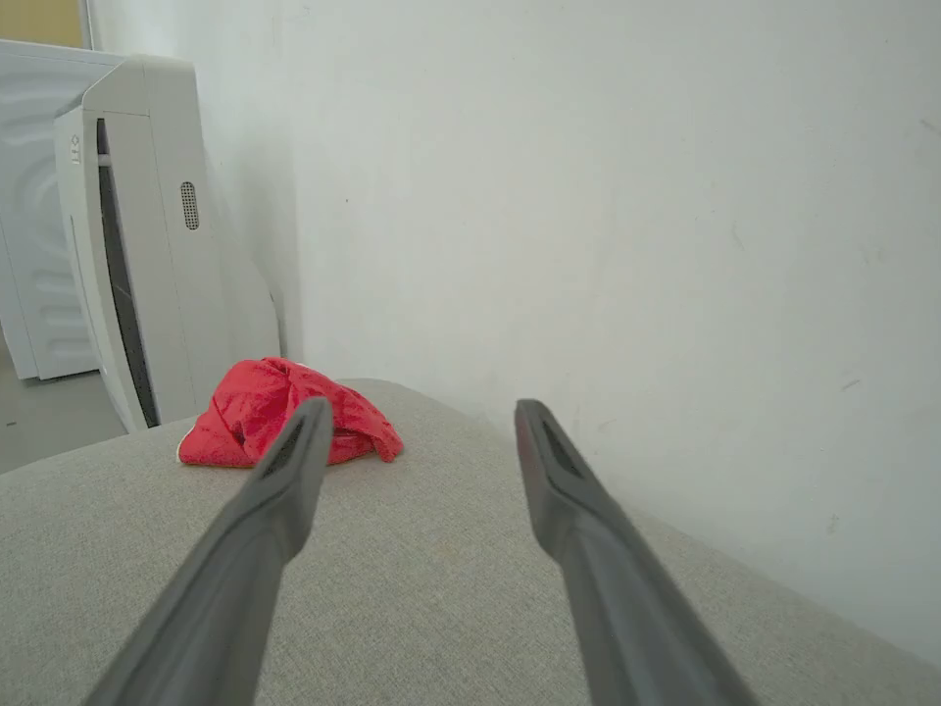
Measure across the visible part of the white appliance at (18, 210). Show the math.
Actual size: about 80.7 cm
Endpoints: (8, 346), (32, 44)
Size in pixels = sqrt((32 - 8)^2 + (346 - 44)^2) = 303 px
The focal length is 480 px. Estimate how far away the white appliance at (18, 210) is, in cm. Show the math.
Distance = focal length * actual size / size in pixels = 480 * 80.7 / 303 = 127.8 cm
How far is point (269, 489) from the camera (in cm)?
8.4
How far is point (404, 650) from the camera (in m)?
0.26
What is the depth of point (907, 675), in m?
0.26
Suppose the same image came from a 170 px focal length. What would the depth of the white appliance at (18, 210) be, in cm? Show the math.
Distance = focal length * actual size / size in pixels = 170 * 80.7 / 303 = 45.3 cm
